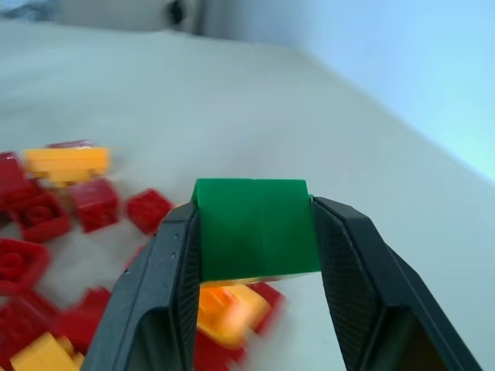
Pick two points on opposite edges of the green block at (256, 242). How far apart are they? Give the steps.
True size: about 3.0 cm
Edge pixels: (251, 179), (259, 276)
Size in pixels = sqrt((259 - 251)^2 + (276 - 179)^2) = 97 px
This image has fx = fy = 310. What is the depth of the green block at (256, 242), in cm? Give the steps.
Distance from the camera = focal length * true size / size in pixels = 310 * 3.0 / 97 = 9.6 cm
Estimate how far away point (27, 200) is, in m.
0.211
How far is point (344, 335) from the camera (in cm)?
7.4
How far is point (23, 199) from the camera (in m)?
0.209
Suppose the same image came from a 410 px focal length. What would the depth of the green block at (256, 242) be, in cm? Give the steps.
Distance from the camera = focal length * true size / size in pixels = 410 * 3.0 / 97 = 12.7 cm
